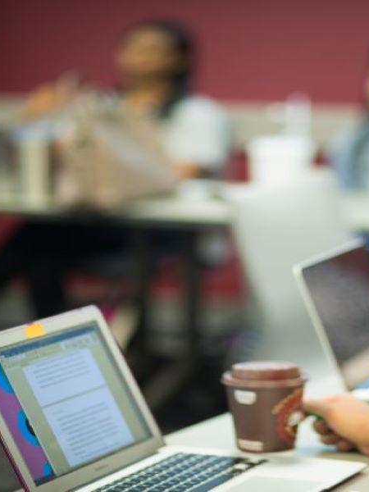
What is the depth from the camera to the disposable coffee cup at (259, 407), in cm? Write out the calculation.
Edges: (263, 361), (263, 453)
Actual span across the line of sight ≈ 12.8 cm
Span in pixels = 453 - 361 = 92 px
Focal length ≈ 1140 px
Depth = focal length * actual span / span in pixels = 1140 * 12.8 / 92 = 158.6 cm
